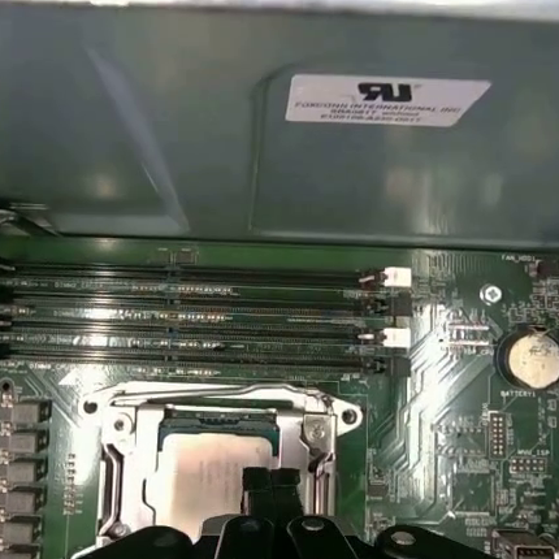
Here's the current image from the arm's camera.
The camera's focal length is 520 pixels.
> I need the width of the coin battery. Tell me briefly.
Probably around 0.024 meters.
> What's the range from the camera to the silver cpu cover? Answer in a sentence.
That's 0.183 meters.
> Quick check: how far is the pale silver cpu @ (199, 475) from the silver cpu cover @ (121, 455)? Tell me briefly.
Best guess: 0.029 meters.
